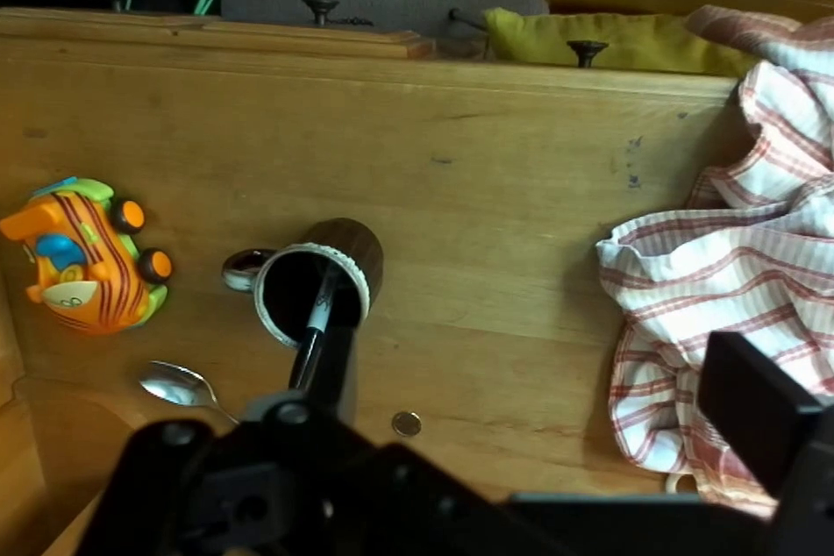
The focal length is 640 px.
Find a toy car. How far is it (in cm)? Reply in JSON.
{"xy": [103, 279], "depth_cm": 46.9}
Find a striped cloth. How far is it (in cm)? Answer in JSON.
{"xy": [804, 259], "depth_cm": 37.8}
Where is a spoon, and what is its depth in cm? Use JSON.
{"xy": [173, 381], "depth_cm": 54.6}
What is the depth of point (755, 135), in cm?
37.9
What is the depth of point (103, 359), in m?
0.570
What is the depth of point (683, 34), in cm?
65.0
